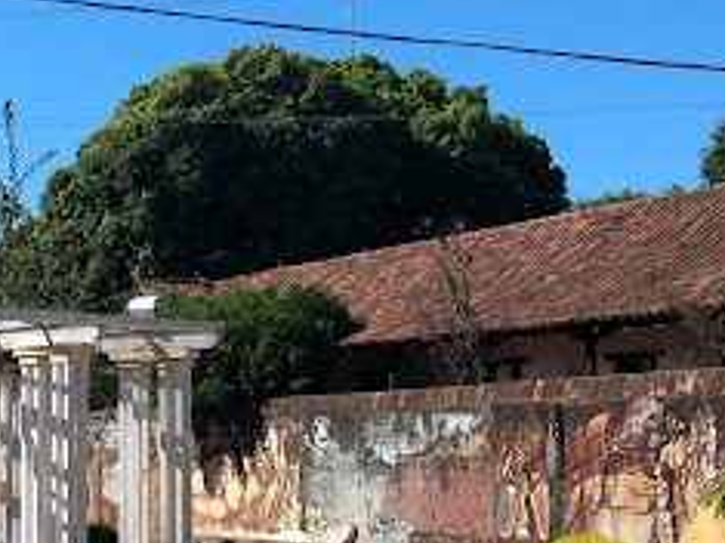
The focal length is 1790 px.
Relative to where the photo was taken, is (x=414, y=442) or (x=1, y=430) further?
(x=414, y=442)

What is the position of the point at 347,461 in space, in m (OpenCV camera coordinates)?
(-0.27, 3.11, 29.56)

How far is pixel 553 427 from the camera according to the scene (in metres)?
24.7

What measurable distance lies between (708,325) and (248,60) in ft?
98.6

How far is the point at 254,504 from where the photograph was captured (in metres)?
32.9

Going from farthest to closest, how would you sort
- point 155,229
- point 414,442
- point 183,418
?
point 155,229
point 414,442
point 183,418

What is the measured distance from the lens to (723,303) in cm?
2540

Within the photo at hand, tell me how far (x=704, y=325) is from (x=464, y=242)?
12115mm

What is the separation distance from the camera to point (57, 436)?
54.2ft

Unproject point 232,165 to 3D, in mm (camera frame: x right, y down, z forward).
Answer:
(-3641, -2996, 50274)

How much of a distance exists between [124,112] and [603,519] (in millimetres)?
32431

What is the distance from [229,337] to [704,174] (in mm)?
14727

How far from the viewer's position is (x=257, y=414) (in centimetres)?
3269

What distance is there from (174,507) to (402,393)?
1019 centimetres

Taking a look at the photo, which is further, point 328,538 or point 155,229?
point 155,229

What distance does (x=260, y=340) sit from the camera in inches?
1287

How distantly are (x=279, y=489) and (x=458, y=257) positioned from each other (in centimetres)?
608

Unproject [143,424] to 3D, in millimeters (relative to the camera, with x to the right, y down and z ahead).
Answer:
(-2268, 1589, 18470)

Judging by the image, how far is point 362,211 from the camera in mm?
50788

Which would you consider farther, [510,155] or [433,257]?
[510,155]

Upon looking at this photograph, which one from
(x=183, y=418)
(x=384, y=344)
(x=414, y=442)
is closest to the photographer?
(x=183, y=418)

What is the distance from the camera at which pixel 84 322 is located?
1610 cm

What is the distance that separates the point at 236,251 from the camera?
1995 inches
